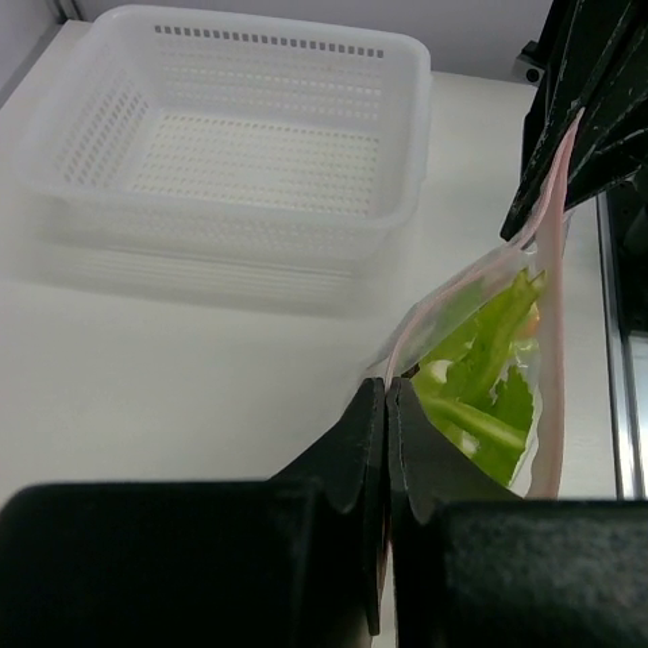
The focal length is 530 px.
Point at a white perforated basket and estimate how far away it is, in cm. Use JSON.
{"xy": [258, 138], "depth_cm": 61.1}
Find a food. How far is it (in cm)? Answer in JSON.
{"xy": [474, 392], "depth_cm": 15.6}
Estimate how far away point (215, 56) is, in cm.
58.0
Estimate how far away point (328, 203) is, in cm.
57.0
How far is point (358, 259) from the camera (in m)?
0.528
